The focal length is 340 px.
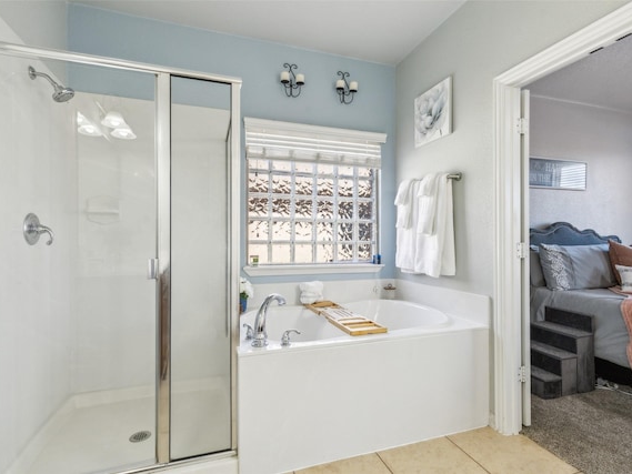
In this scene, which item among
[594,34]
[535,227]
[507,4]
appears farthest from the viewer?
[535,227]

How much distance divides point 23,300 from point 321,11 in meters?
2.48

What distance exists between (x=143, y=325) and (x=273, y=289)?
106 centimetres

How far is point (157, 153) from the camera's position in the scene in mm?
1669

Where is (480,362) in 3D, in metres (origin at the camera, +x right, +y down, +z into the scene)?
(0.99, 0.76, 2.04)

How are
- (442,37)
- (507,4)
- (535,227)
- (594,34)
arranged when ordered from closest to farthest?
1. (594,34)
2. (507,4)
3. (442,37)
4. (535,227)

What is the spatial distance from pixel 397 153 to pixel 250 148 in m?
1.33

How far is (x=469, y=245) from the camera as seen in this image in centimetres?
225

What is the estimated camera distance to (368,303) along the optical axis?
9.39 ft

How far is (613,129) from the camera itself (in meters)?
3.94

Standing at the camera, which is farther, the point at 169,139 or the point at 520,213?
the point at 520,213

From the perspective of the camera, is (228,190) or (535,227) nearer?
(228,190)

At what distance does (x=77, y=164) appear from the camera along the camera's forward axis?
182 centimetres

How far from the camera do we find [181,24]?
8.29 ft

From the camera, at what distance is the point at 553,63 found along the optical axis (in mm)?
1684

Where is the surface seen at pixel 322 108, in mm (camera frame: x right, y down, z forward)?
(56, -1103, 2889)

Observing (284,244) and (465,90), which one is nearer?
(465,90)

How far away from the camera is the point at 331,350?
1727 millimetres

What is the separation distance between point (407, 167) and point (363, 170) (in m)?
0.39

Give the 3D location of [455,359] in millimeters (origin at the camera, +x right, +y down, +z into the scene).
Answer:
(819, 715, 1981)

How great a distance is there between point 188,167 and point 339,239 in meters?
1.63

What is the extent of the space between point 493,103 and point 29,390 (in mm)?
2944

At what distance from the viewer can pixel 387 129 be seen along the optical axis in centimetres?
309
